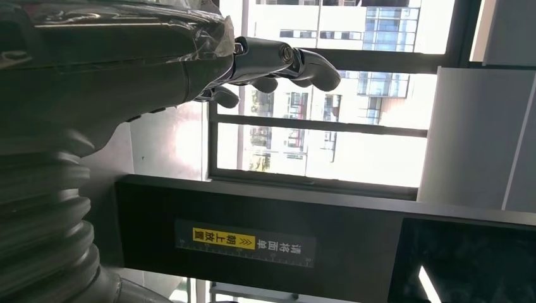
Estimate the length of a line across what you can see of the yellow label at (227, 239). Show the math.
Physical span ≈ 8.2 cm
Edges: (192, 234), (254, 243)
Span in the image = √((254 - 192)² + (243 - 234)²) = 63 px
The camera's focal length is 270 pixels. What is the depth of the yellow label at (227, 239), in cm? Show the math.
Distance = focal length × physical span / span in the image = 270 × 8.2 / 63 = 35.1 cm
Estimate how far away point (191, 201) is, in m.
0.342
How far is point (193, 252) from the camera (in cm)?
35.9
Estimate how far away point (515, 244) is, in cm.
29.3
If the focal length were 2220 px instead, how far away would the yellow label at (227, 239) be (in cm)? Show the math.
Distance = focal length × physical span / span in the image = 2220 × 8.2 / 63 = 289.0 cm
